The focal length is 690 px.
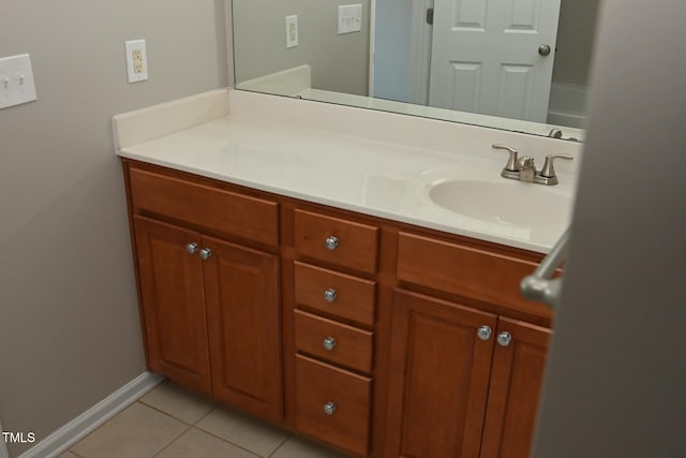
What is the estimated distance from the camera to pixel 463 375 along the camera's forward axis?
5.47 feet

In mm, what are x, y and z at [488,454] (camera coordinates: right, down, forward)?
(357, 554, 1706)

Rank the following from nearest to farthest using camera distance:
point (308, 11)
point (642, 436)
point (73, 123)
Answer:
1. point (642, 436)
2. point (73, 123)
3. point (308, 11)

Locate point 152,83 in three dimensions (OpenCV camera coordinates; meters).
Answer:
(-0.58, -0.44, 2.10)

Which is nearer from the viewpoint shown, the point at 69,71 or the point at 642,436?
the point at 642,436

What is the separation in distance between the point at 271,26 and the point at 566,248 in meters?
1.83

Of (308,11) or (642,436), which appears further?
(308,11)

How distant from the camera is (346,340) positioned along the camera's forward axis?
1808 millimetres

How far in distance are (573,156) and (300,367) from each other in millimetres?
933

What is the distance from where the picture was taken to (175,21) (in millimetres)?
2111

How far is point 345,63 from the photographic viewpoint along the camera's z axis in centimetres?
221

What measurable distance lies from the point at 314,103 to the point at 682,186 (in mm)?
1723

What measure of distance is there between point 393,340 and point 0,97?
1123mm

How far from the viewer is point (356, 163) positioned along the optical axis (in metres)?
1.96

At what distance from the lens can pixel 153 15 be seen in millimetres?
2037

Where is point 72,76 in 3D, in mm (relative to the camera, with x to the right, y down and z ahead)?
(-719, -404, 1843)

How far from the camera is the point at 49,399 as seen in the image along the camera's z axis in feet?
6.56

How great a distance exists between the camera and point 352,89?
2203 millimetres

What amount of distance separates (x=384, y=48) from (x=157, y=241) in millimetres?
908

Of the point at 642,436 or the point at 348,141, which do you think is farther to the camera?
the point at 348,141

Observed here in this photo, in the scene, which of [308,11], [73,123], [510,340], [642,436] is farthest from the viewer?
[308,11]

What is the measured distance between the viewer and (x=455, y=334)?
5.39 ft

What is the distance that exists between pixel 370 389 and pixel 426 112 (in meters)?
0.83
